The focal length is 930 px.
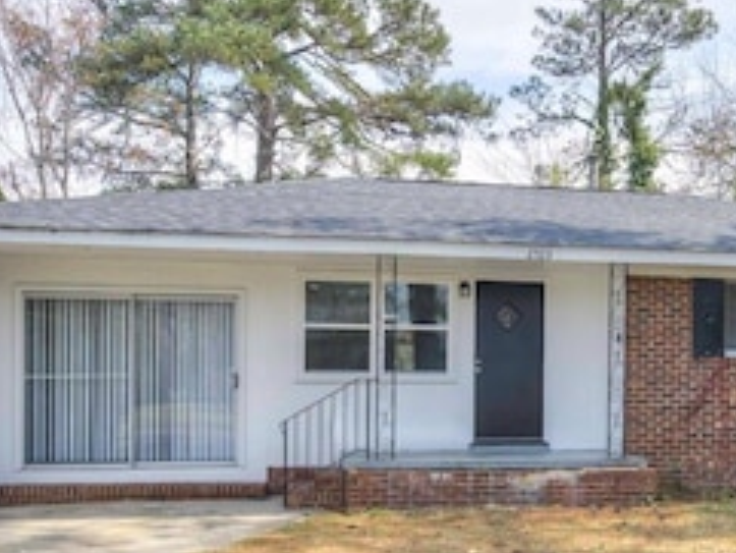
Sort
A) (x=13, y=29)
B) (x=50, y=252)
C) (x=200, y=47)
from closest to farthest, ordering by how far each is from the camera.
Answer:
(x=50, y=252)
(x=200, y=47)
(x=13, y=29)

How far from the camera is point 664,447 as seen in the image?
9947 mm

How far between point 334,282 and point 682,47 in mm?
15605

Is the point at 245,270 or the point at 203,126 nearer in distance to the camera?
the point at 245,270

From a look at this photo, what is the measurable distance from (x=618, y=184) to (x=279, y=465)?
13801 millimetres

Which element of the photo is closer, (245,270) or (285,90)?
(245,270)

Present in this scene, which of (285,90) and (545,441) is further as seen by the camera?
(285,90)

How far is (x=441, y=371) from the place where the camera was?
34.0 feet

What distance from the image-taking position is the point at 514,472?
917 centimetres

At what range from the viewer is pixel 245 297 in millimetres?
10288

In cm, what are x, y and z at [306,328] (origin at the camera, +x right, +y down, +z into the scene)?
(-61, 59, 1031)

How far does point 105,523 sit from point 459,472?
3.30 metres

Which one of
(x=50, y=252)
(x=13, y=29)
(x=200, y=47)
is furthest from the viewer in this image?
(x=13, y=29)

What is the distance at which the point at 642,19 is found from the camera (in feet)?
73.7

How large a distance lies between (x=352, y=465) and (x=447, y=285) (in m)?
2.35

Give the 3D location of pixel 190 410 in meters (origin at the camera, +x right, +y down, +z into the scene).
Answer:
(-1.82, 1.46, 10.17)

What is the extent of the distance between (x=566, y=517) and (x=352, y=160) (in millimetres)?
13607

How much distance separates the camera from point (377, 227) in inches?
387

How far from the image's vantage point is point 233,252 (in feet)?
31.4

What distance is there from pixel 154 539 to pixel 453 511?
110 inches

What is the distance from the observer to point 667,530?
7721 millimetres

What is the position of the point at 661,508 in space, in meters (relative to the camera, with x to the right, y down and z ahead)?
(2.93, 2.32, 8.80)

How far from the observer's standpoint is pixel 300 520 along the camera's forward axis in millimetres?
8536
